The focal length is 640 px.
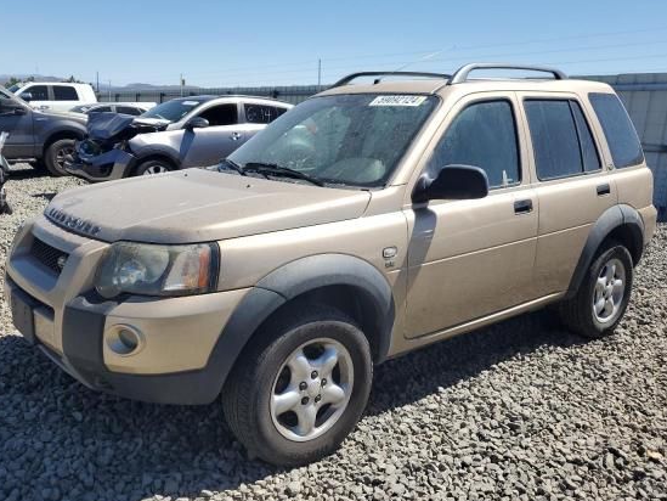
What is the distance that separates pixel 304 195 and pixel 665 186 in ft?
30.2

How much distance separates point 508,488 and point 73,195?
2758 mm

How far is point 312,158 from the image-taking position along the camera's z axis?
3719mm

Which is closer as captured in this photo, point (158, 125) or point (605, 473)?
point (605, 473)

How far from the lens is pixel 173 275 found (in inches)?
106

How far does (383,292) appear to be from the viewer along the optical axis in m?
3.20

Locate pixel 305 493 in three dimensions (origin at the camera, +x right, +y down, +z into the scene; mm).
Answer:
(-128, 1109, 2922)

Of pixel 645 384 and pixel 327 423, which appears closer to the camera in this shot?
pixel 327 423

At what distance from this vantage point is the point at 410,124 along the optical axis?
3580 millimetres

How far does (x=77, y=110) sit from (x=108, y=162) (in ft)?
35.7

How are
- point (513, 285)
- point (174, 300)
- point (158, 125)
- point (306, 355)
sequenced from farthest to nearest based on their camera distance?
point (158, 125) → point (513, 285) → point (306, 355) → point (174, 300)

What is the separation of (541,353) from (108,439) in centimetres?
299

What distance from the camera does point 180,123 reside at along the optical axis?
993cm

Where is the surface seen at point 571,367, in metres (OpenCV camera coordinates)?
(1.62, 0.80, 4.41)

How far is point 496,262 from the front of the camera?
3.78 meters

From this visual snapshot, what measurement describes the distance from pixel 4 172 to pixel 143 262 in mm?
6897

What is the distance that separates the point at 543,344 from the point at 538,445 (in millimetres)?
1494

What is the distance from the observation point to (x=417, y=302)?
3.43 metres

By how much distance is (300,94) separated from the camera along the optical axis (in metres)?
17.2

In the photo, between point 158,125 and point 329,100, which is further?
point 158,125

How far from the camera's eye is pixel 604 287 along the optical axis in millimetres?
4853

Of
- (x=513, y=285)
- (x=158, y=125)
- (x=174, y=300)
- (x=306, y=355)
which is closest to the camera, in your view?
(x=174, y=300)

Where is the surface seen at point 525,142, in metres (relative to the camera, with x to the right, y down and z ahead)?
(1.19, -0.66, 4.04)
